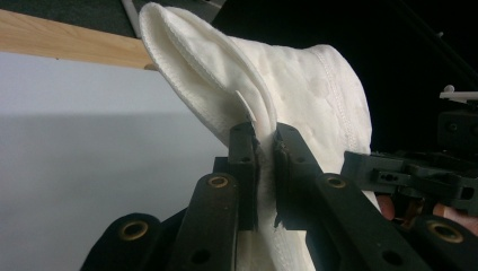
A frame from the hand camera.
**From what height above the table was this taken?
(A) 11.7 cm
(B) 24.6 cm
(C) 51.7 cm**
(B)

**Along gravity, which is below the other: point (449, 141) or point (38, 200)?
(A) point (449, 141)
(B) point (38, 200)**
(B)

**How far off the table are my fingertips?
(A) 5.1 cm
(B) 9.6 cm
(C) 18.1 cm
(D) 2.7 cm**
(C)

